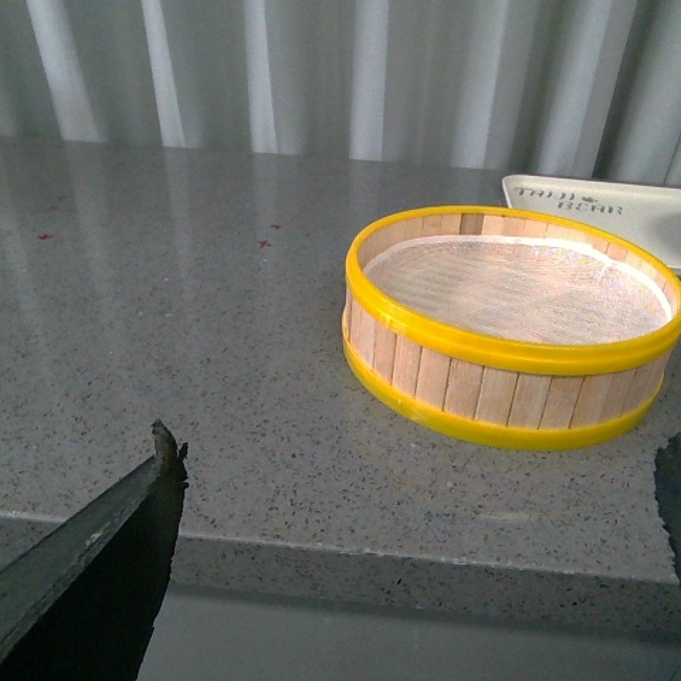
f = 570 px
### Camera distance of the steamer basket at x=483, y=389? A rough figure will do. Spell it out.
two hundred ninety-eight millimetres

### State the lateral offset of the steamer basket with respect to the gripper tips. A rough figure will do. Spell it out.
right fifty-four millimetres

